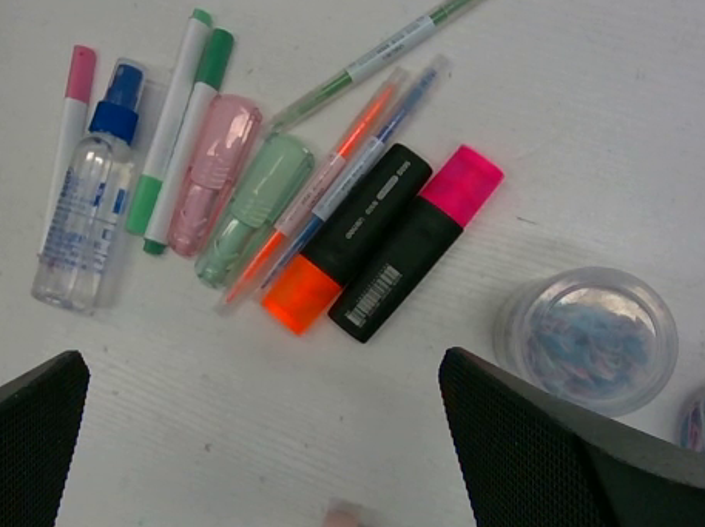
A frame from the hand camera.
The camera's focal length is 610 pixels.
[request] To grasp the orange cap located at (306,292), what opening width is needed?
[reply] 1.0 inches
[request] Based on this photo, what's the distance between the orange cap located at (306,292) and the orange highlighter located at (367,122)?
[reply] 3.6 inches
